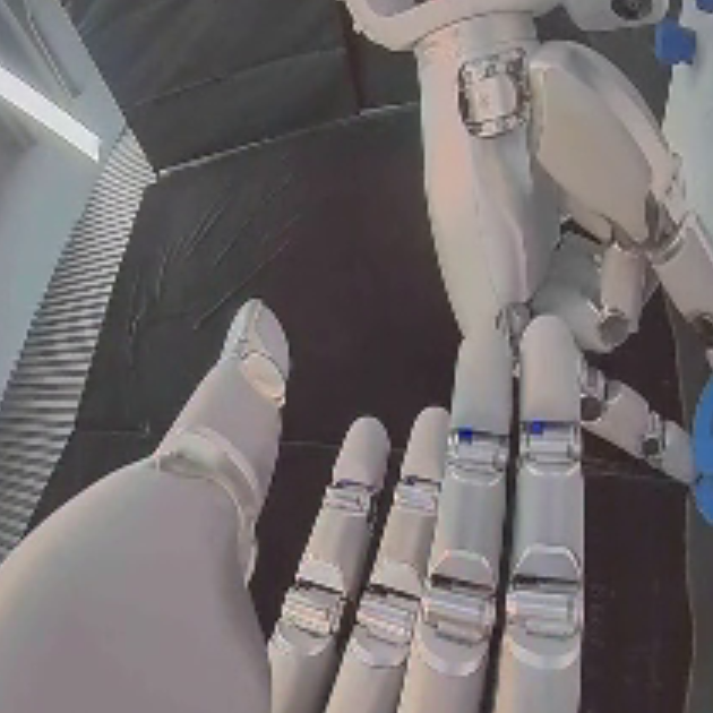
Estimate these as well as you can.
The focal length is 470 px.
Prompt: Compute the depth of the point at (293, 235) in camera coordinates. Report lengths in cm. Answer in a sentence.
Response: Seen from the camera, the point at (293, 235) lies at a depth of 110.5 cm.

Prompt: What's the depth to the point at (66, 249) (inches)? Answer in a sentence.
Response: The distance from the camera to the point at (66, 249) is 58.3 in.

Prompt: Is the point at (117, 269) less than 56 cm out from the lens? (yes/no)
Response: no

